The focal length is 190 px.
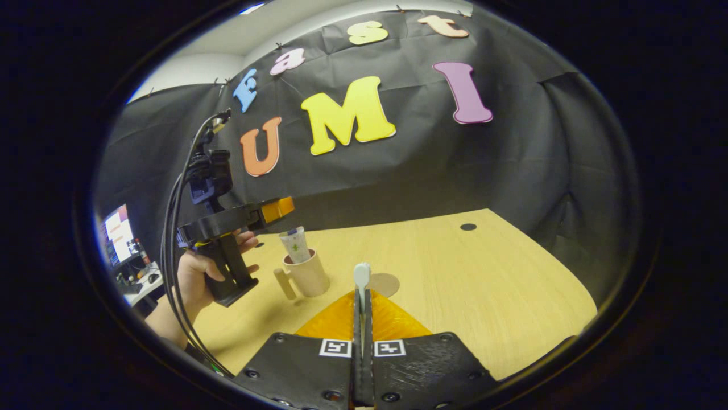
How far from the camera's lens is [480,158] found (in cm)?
50.3

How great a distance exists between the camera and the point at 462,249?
1.239ft

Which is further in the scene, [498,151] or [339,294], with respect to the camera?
[498,151]

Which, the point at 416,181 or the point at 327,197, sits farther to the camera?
the point at 327,197

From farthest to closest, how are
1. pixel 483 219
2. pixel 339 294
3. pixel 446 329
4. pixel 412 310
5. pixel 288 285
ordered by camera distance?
pixel 483 219
pixel 339 294
pixel 288 285
pixel 412 310
pixel 446 329

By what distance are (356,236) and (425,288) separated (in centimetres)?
35.5

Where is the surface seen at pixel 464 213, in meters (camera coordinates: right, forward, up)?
(0.355, 0.588, -0.011)

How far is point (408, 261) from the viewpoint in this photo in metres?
0.393

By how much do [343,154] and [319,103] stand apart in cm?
30.2

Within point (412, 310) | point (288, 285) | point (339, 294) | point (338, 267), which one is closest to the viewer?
point (412, 310)

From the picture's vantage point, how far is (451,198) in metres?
0.587

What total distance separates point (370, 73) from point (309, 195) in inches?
25.32

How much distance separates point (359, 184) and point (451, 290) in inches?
19.90

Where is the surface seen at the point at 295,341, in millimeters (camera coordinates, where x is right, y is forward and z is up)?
(-34, 60, -71)

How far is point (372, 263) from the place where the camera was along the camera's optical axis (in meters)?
0.414

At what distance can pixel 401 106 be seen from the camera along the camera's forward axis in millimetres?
537

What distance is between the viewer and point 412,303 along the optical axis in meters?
0.258

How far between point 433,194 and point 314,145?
51.1 centimetres

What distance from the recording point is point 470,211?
588 millimetres

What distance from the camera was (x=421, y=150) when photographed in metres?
0.557

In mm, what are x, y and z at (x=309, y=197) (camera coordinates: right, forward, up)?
(-238, 727, 62)

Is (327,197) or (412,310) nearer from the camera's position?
(412,310)

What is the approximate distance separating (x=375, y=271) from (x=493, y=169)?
0.535m
